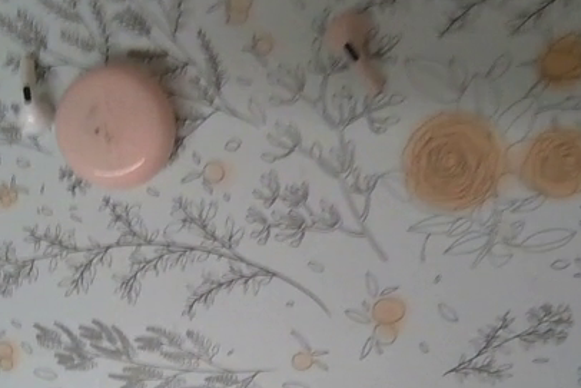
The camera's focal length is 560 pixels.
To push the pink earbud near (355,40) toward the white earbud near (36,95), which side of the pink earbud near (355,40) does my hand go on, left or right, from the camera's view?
right
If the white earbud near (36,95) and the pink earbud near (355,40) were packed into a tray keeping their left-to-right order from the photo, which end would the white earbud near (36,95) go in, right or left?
left
